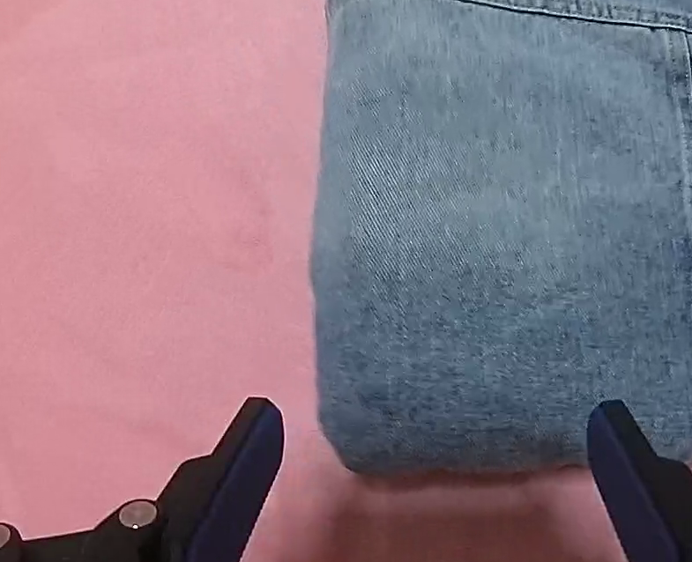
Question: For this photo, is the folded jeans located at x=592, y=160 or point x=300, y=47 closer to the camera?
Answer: the folded jeans located at x=592, y=160

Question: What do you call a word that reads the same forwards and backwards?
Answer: A word that reads the same in both directions is called a palindrome.

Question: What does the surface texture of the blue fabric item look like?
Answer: It has a faded, mottled denim weave with fine diagonal lines.

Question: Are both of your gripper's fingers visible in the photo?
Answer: Yes, both are visible.

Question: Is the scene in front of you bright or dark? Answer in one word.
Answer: Bright

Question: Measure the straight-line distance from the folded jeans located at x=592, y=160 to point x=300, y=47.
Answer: 0.145 metres

